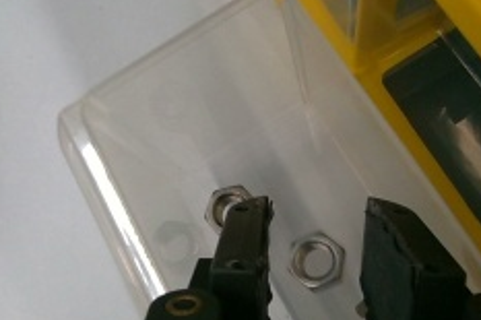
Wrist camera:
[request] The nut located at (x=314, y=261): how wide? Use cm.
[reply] 2.3 centimeters
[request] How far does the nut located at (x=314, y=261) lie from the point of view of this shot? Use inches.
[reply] 8.1 inches
